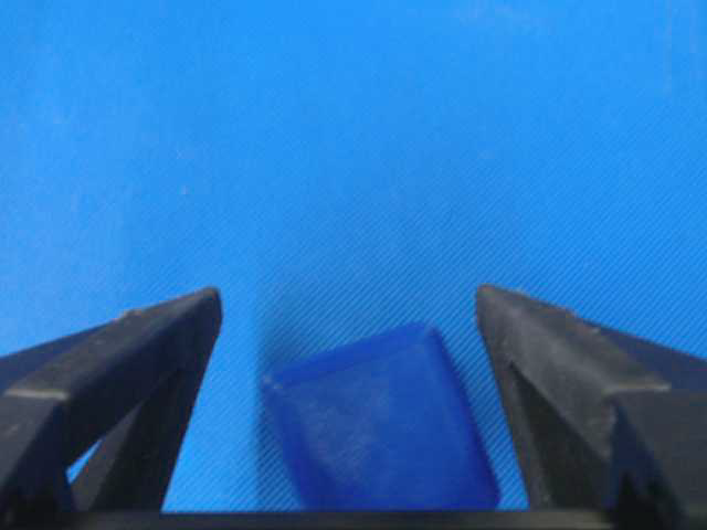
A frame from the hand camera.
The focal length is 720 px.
Depth reading at the surface at x=289, y=310?
1. 12.3 in 2. 7.4 in 3. 4.4 in 4. 2.6 in

2

Depth reading at the surface at x=681, y=419?
1. 3.2 in 2. 1.6 in 3. 0.8 in

1

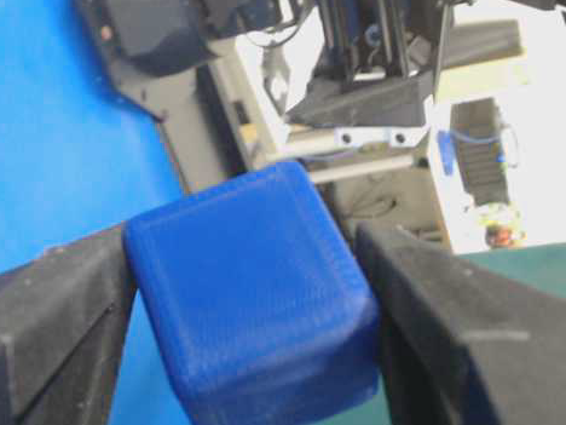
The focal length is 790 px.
Depth reading at the surface at x=368, y=413?
1. 7.2 in 2. 29.2 in 3. 14.5 in 4. 3.6 in

2

Depth reading at the surface at x=546, y=258?
1. 152.6 in 2. 72.6 in 3. 34.5 in

3

